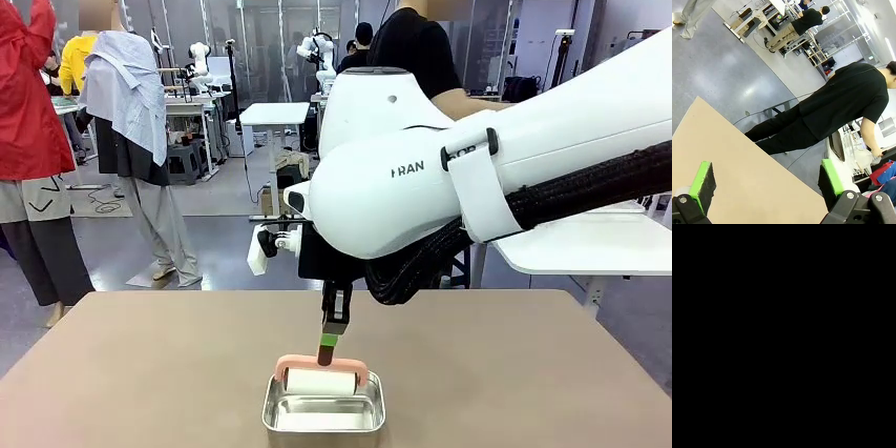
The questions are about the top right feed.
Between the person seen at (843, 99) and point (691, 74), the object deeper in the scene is point (691, 74).
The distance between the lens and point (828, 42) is 5.52 m.
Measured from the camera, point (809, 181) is 2.89 m away.
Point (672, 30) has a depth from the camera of 1.72 m.
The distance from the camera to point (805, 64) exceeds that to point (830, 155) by 4.24 m.
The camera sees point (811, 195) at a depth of 0.95 m.
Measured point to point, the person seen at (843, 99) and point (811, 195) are 0.57 m apart.
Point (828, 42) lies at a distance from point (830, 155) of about 4.79 m.
